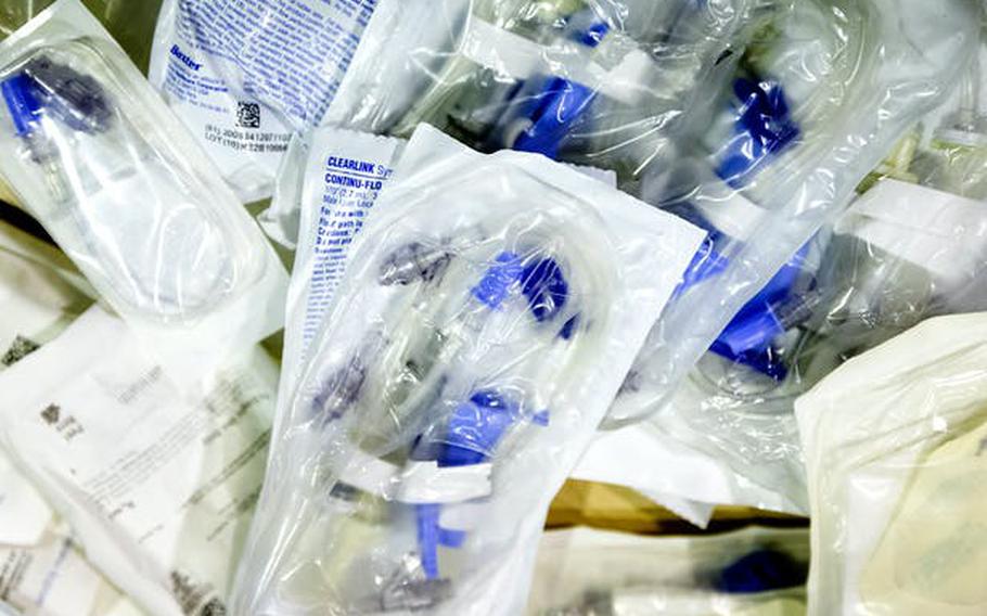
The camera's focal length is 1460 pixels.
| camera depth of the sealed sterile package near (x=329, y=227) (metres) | 0.502 |
